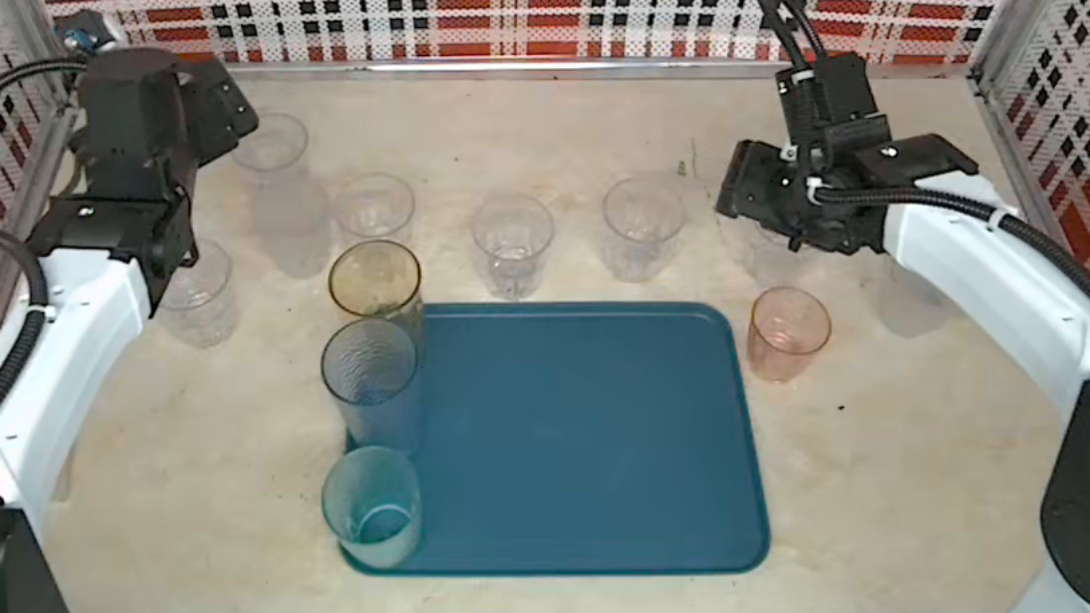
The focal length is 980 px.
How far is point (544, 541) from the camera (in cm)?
86.1
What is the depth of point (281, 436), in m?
0.931
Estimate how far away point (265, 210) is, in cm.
99.0
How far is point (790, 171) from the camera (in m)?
0.779
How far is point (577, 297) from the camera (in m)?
1.036
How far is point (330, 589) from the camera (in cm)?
84.3
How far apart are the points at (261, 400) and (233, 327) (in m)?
0.088
